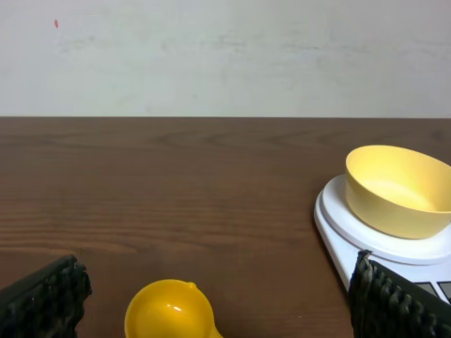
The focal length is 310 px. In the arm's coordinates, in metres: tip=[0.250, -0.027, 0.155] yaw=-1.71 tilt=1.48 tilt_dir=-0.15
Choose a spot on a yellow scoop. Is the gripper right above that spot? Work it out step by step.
Yellow scoop: at (169, 311)
Going straight down, the gripper lands: below the picture
Error right in the picture ≈ -0.034 m
Error up in the picture ≈ 0.084 m
Picture right, in the arm's axes = (cos(yaw), sin(yaw)) = (cos(-1.71), sin(-1.71)) = (-0.139, -0.990)
Picture up, in the arm's axes = (-sin(yaw), cos(yaw)) = (0.990, -0.139)
Move = error right * picture right + error up * picture up = -0.034 * (-0.139, -0.990) + 0.084 * (0.990, -0.139) = (0.088, 0.022) m
New position = tip + move = (0.250, -0.027) + (0.088, 0.022) = (0.338, -0.005) m
Distance to move = sqrt(0.088^2 + 0.022^2) = 0.091 m
Lined up (within 0.02 m)? 0.091 >= 0.02, so no
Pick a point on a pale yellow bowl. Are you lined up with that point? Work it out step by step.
Pale yellow bowl: at (410, 193)
Going straight down, the gripper lands: below the picture
Error right in the picture ≈ 0.218 m
Error up in the picture ≈ 0.212 m
Picture right, in the arm's axes = (cos(yaw), sin(yaw)) = (cos(-1.71), sin(-1.71)) = (-0.139, -0.990)
Picture up, in the arm's axes = (-sin(yaw), cos(yaw)) = (0.990, -0.139)
Move = error right * picture right + error up * picture up = 0.218 * (-0.139, -0.990) + 0.212 * (0.990, -0.139) = (0.180, -0.245) m
New position = tip + move = (0.250, -0.027) + (0.180, -0.245) = (0.430, -0.272) m
Distance to move = sqrt(0.180^2 + (-0.245)^2) = 0.304 m
Lined up (within 0.02 m)? 0.304 >= 0.02, so no
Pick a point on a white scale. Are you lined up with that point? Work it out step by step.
White scale: at (441, 262)
Going straight down, the gripper lands: below the picture
Error right in the picture ≈ 0.214 m
Error up in the picture ≈ 0.133 m
Picture right, in the arm's axes = (cos(yaw), sin(yaw)) = (cos(-1.71), sin(-1.71)) = (-0.139, -0.990)
Picture up, in the arm's axes = (-sin(yaw), cos(yaw)) = (0.990, -0.139)
Move = error right * picture right + error up * picture up = 0.214 * (-0.139, -0.990) + 0.133 * (0.990, -0.139) = (0.102, -0.230) m
New position = tip + move = (0.250, -0.027) + (0.102, -0.230) = (0.352, -0.257) m
Distance to move = sqrt(0.102^2 + (-0.230)^2) = 0.252 m
Lined up (within 0.02 m)? 0.252 >= 0.02, so no
